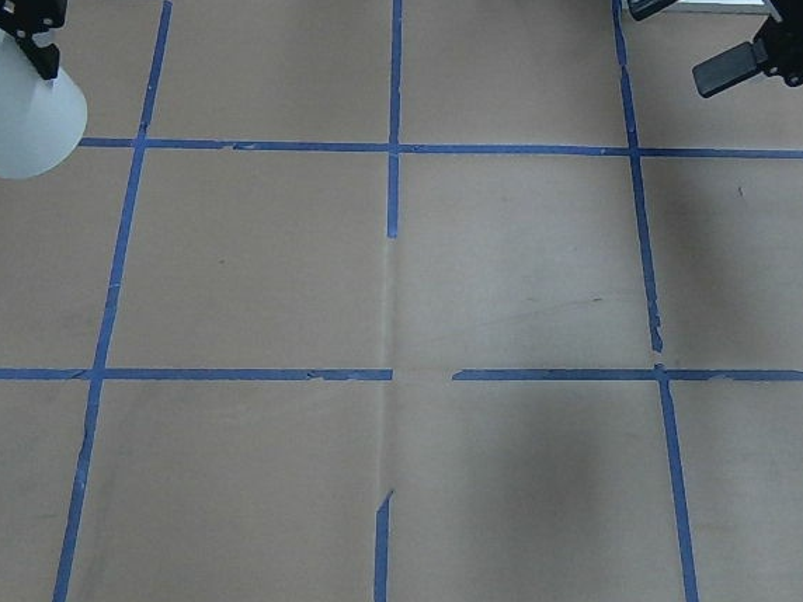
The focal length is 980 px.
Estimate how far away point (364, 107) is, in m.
0.991
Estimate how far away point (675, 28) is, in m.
1.060
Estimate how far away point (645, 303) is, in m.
0.899
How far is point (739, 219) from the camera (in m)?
0.945
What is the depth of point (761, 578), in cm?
78.0
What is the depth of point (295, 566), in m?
0.769
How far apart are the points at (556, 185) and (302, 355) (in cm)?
29.3
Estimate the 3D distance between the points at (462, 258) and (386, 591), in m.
0.300
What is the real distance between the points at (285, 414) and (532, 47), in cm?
46.7
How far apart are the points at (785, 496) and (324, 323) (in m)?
0.419
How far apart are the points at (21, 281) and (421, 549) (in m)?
0.429
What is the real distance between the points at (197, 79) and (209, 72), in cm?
1.6
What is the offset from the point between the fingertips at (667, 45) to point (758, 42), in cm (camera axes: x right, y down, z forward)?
5.8, -0.5, 1.8
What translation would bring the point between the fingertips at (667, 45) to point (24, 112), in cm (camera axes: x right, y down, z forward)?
-37.5, 3.8, 0.5
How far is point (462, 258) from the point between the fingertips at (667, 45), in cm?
38.8
